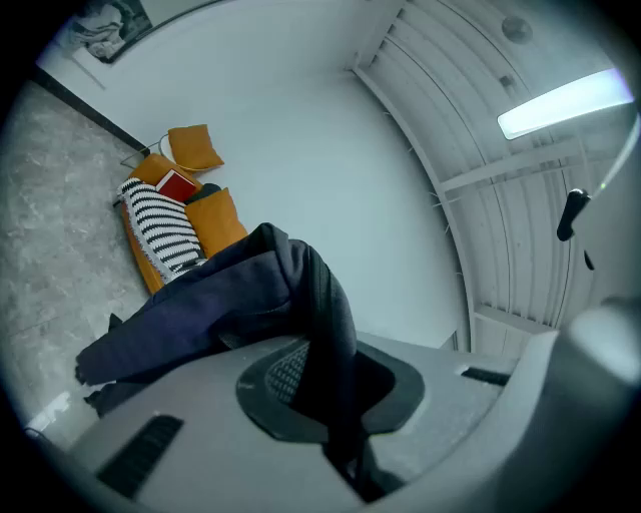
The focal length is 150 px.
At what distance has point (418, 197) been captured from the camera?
5.269 feet

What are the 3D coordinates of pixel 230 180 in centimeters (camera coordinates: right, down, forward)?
(-85.9, -69.6, 119.6)

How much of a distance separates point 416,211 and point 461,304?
1.820 meters

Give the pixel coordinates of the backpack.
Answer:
(231, 296)

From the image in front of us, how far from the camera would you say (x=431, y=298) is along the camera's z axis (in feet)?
5.732

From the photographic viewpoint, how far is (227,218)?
1.028m

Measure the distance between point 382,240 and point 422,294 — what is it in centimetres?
93.0

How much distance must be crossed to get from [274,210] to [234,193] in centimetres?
41.6

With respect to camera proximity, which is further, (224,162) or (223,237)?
(224,162)

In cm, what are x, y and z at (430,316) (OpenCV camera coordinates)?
(149.7, 85.1, 177.3)

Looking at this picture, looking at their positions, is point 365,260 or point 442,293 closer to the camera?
point 365,260

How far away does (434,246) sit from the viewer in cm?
169.9

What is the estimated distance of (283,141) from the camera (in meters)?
1.262

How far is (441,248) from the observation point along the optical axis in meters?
1.732

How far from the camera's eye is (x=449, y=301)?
1848 mm

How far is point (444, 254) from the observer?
1.752 m

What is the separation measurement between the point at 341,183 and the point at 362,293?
44.66 inches

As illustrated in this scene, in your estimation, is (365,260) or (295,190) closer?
(295,190)
